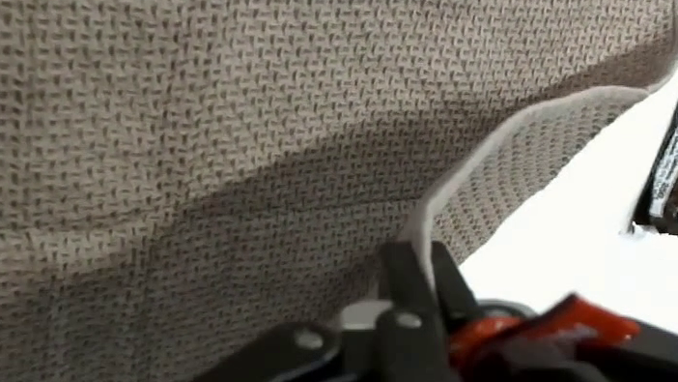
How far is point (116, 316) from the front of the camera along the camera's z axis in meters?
0.241

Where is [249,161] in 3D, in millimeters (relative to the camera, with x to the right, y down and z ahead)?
(-31, -10, 244)

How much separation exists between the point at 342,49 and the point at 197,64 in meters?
0.055

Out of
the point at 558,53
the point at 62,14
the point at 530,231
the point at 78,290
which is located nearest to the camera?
the point at 62,14

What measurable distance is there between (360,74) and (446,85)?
0.134ft

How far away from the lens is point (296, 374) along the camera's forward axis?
0.361ft

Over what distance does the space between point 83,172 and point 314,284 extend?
0.353 feet

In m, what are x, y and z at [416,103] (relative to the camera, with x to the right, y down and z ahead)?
(0.029, -0.033, 0.276)

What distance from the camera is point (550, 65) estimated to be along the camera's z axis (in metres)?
0.309

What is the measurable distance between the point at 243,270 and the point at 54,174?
8.2 centimetres

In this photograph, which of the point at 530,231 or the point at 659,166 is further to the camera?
the point at 659,166

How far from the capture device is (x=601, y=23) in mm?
318

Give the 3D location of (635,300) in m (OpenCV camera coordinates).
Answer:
(0.179, 0.067, 0.443)

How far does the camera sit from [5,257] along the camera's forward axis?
0.212m

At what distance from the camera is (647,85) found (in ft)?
1.118

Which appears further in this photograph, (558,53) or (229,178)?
(558,53)

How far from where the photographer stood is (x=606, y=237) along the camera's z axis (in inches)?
15.62

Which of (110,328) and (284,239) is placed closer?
(110,328)

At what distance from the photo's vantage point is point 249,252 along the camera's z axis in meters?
0.261

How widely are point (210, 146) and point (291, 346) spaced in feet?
0.420

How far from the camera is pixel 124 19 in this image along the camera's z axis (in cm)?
20.5

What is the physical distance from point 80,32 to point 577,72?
21.5 cm

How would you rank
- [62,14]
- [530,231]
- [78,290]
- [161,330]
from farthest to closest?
[530,231]
[161,330]
[78,290]
[62,14]
